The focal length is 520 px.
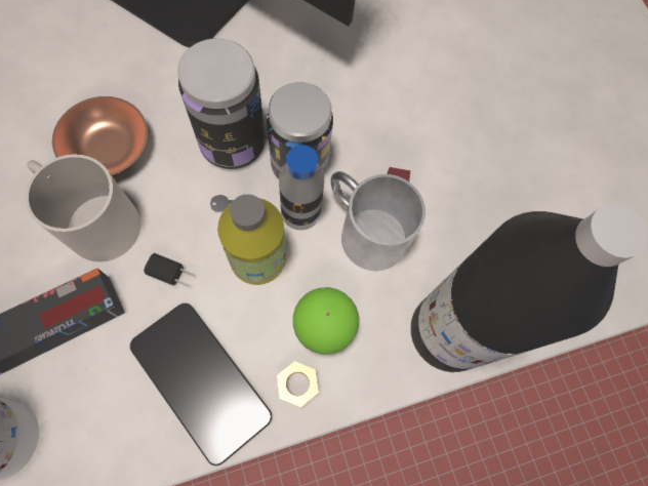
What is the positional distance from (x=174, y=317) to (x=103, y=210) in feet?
0.437

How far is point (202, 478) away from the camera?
1.190 meters

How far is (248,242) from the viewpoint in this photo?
0.466 meters

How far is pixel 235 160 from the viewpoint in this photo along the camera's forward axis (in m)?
0.588

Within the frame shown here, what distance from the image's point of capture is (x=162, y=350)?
0.531 m

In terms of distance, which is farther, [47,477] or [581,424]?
[581,424]

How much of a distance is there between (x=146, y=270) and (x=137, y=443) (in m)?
0.173

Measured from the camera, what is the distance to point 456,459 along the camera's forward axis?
4.042 feet

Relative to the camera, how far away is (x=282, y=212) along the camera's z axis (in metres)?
0.574

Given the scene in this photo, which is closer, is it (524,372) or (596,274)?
(596,274)

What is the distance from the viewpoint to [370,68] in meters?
0.671

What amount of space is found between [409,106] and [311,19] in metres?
0.182

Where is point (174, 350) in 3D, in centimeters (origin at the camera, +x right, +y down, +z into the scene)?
(-15.4, 11.1, 53.2)

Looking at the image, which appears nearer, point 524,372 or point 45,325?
point 45,325

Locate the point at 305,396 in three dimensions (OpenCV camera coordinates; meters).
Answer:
(-0.019, 0.152, 0.512)

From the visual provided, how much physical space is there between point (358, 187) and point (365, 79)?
0.710 feet

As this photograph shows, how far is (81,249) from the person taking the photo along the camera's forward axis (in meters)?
0.527
